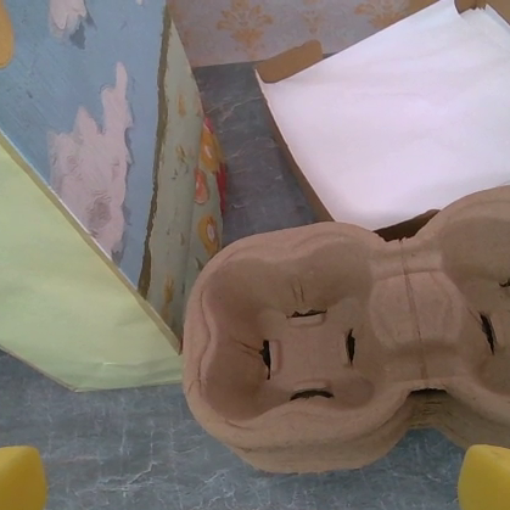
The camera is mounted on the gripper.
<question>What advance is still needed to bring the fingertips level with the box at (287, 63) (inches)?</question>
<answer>About 15.3 inches, forward only.</answer>
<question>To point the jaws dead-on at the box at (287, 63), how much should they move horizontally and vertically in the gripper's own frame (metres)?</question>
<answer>To center the box at (287, 63) on the tool axis, the gripper moves 0.033 metres right and 0.068 metres up.</answer>
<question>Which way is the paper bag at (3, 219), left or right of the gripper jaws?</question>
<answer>Pretty sure it's left.</answer>
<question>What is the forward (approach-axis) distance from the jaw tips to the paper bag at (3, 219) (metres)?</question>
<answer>Approx. 0.112 metres.</answer>
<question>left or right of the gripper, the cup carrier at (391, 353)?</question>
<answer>Going by the photo, right.</answer>
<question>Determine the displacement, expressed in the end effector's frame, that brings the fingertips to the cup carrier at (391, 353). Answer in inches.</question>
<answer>Go 2.3 inches right, 1.5 inches down and 3.8 inches forward.</answer>
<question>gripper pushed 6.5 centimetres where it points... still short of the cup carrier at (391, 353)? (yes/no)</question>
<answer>Yes.</answer>
